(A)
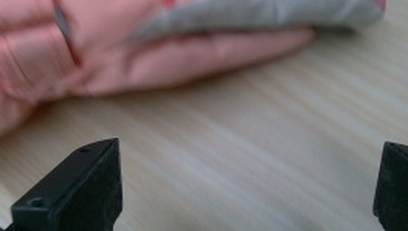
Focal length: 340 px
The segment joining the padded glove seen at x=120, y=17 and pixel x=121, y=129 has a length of 52 mm.
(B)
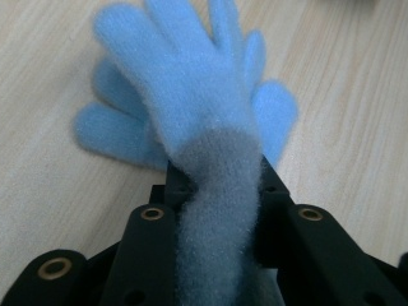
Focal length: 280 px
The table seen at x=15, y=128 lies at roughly 106 mm from the camera.
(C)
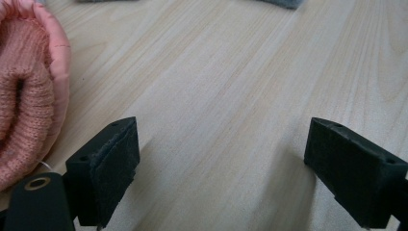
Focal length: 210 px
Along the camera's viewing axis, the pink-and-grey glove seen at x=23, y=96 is 74 mm out.
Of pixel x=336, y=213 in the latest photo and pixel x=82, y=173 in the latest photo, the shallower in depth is pixel x=82, y=173 in the latest photo.
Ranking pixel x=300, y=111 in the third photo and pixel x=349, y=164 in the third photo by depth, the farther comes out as pixel x=300, y=111 in the third photo.
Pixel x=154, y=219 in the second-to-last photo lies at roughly 69 mm from the camera.
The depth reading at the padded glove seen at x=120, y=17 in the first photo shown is 121 mm.
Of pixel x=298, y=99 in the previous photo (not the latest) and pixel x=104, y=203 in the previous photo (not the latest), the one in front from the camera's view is pixel x=104, y=203 in the previous photo (not the latest).
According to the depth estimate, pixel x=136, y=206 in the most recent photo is 96 mm from the camera.
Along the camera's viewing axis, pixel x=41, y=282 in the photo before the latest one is 51 mm out.
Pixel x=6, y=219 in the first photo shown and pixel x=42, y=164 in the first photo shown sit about 25 mm from each other.
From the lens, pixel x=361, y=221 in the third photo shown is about 65 mm away.
